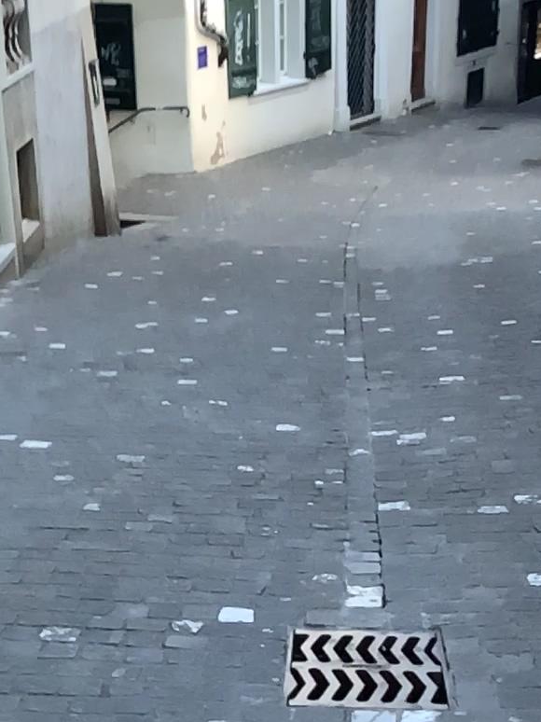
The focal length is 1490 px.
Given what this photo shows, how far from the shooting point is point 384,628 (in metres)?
3.73

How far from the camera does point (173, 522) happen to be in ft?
14.9

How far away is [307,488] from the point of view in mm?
4927

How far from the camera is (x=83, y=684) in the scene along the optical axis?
3.33 m
